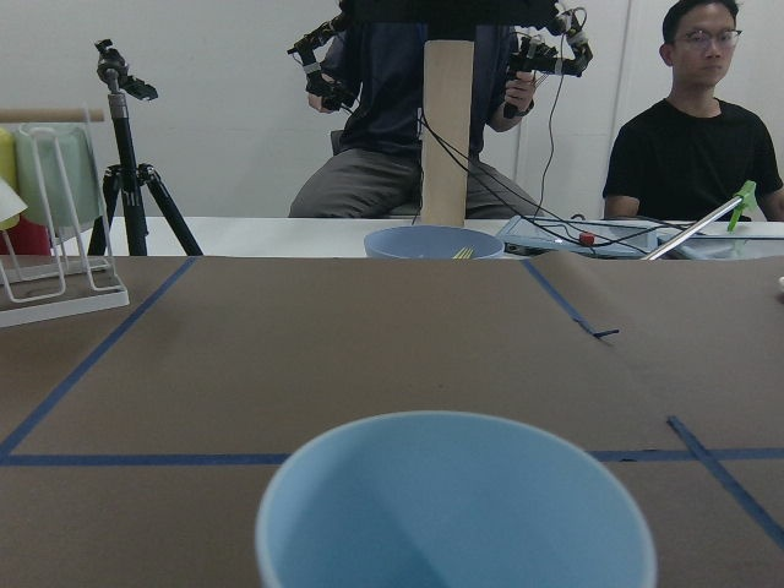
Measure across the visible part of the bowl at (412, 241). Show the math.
Actual size ≈ 19.7 cm
Edges: (364, 242), (502, 242)
Size in the image = 502 − 364 = 138 px
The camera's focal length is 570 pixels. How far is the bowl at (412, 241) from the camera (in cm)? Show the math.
Depth = focal length × actual size / size in the image = 570 × 19.7 / 138 = 81.4 cm
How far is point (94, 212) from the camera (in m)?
0.547
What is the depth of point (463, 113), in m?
1.217
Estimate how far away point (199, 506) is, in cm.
28.4
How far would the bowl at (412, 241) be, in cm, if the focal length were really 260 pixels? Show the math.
Depth = focal length × actual size / size in the image = 260 × 19.7 / 138 = 37.1 cm
